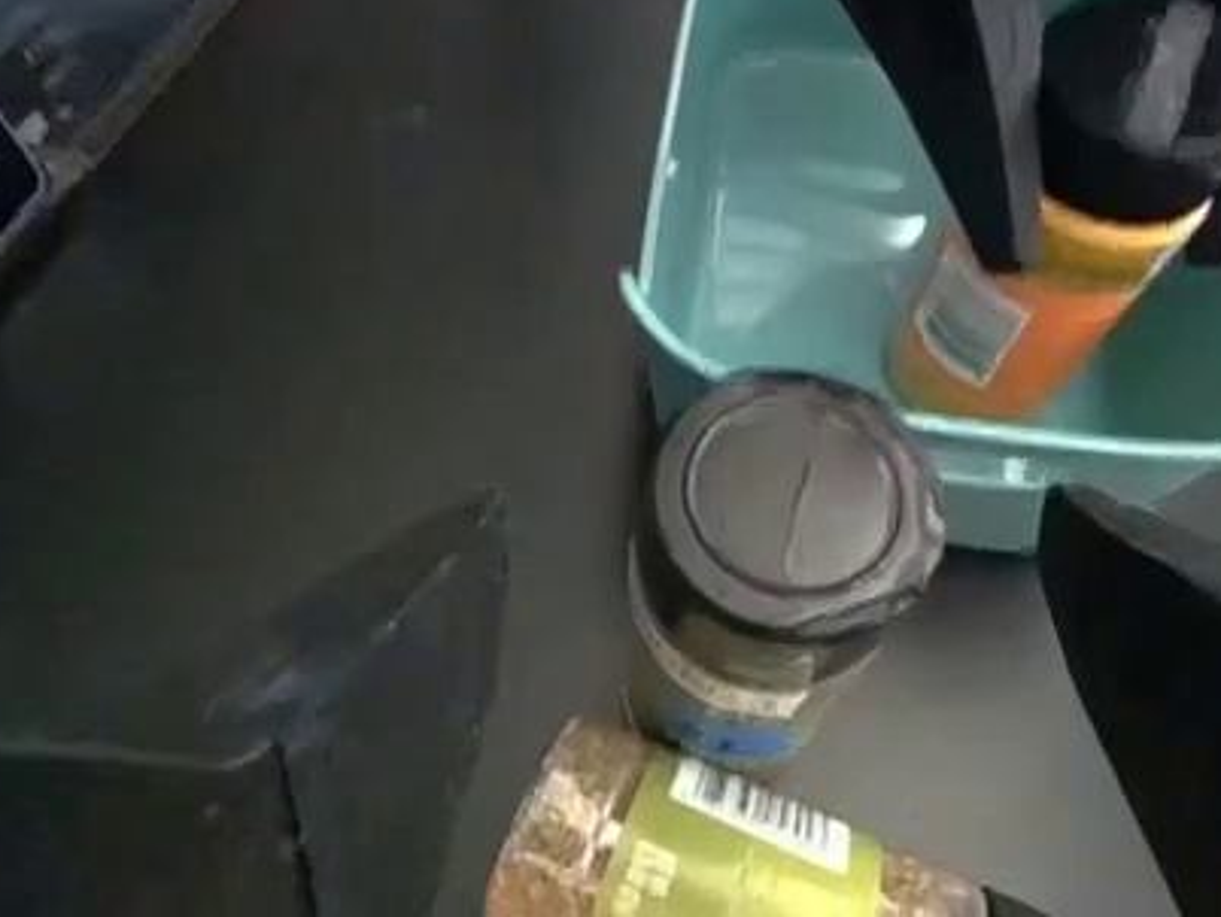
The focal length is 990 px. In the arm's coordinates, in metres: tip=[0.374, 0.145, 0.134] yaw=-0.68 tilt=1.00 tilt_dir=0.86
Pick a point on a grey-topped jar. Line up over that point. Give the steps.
Grey-topped jar: at (788, 538)
Where the gripper would land: (740, 655)
Offset right in the picture ~ 0.006 m
Offset up in the picture ~ 0.014 m
Picture right, in the arm's axes = (cos(yaw), sin(yaw)) = (cos(-0.68), sin(-0.68)) = (0.778, -0.629)
Picture up, in the arm's axes = (-sin(yaw), cos(yaw)) = (0.629, 0.778)
Move = offset right * picture right + offset up * picture up = 0.006 * (0.778, -0.629) + 0.014 * (0.629, 0.778) = (0.013, 0.007) m
Target = tip + move = (0.374, 0.145) + (0.013, 0.007) = (0.387, 0.152) m
Length of the move = sqrt(0.013**2 + 0.007**2) = 0.015 m
Lined up before the move (within 0.02 m)? 0.015 < 0.02, so yes
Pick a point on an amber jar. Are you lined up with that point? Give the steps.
Amber jar: at (681, 842)
Where the gripper would land: (740, 655)
Offset right in the picture ~ -0.006 m
Offset up in the picture ~ -0.014 m
Picture right, in the arm's axes = (cos(yaw), sin(yaw)) = (cos(-0.68), sin(-0.68)) = (0.778, -0.629)
Picture up, in the arm's axes = (-sin(yaw), cos(yaw)) = (0.629, 0.778)
Move = offset right * picture right + offset up * picture up = -0.006 * (0.778, -0.629) + (-0.014) * (0.629, 0.778) = (-0.013, -0.007) m
Target = tip + move = (0.374, 0.145) + (-0.013, -0.007) = (0.361, 0.138) m
Length of the move = sqrt((-0.013)**2 + (-0.007)**2) = 0.015 m
Lined up (within 0.02 m)? 0.015 < 0.02, so yes
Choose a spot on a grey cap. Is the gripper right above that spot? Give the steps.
Grey cap: at (1131, 122)
Where the gripper would land: (740, 655)
Offset right in the picture ~ 0.073 m
Offset up in the picture ~ 0.095 m
Picture right, in the arm's axes = (cos(yaw), sin(yaw)) = (cos(-0.68), sin(-0.68)) = (0.778, -0.629)
Picture up, in the arm's axes = (-sin(yaw), cos(yaw)) = (0.629, 0.778)
Move = offset right * picture right + offset up * picture up = 0.073 * (0.778, -0.629) + 0.095 * (0.629, 0.778) = (0.117, 0.028) m
Target = tip + move = (0.374, 0.145) + (0.117, 0.028) = (0.491, 0.173) m
Length of the move = sqrt(0.117**2 + 0.028**2) = 0.120 m
Lined up (within 0.02 m)? 0.120 >= 0.02, so no
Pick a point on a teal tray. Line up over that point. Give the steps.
Teal tray: at (757, 162)
Where the gripper would land: (740, 655)
Offset right in the picture ~ 0.020 m
Offset up in the picture ~ 0.195 m
Picture right, in the arm's axes = (cos(yaw), sin(yaw)) = (cos(-0.68), sin(-0.68)) = (0.778, -0.629)
Picture up, in the arm's axes = (-sin(yaw), cos(yaw)) = (0.629, 0.778)
Move = offset right * picture right + offset up * picture up = 0.020 * (0.778, -0.629) + 0.195 * (0.629, 0.778) = (0.138, 0.139) m
Target = tip + move = (0.374, 0.145) + (0.138, 0.139) = (0.512, 0.284) m
Length of the move = sqrt(0.138**2 + 0.139**2) = 0.196 m
Lined up before the move (within 0.02 m)? 0.196 >= 0.02, so no
